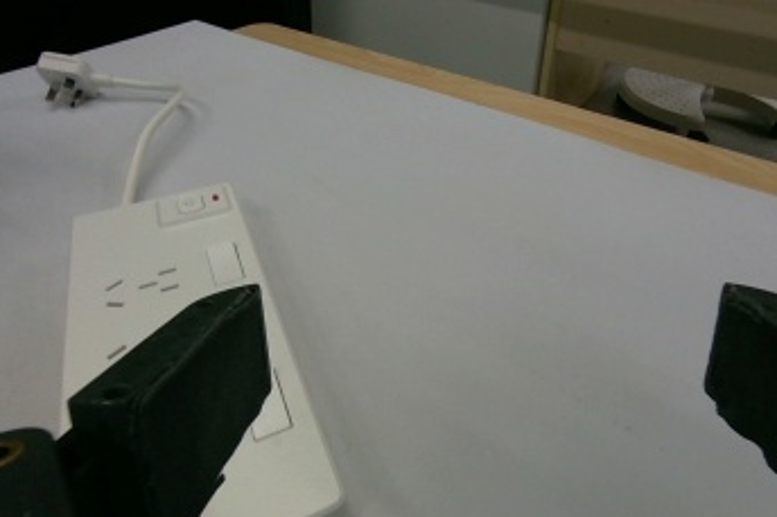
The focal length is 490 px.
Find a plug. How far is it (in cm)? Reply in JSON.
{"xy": [64, 71], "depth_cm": 40.1}
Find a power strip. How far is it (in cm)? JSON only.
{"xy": [163, 251], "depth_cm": 24.5}
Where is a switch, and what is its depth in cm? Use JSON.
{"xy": [224, 253], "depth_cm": 24.4}
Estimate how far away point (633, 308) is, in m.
0.257
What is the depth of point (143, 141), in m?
0.337
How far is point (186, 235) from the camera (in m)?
0.256
